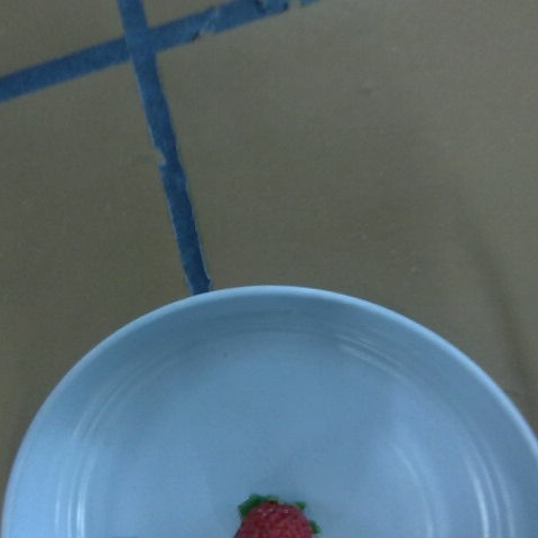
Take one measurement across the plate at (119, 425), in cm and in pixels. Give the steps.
True size ≈ 16.2 cm
Edges: (38, 411), (518, 411)
Apparent size = 518 − 38 = 480 px
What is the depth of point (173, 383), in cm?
19.8
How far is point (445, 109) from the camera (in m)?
0.189
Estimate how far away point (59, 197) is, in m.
0.208
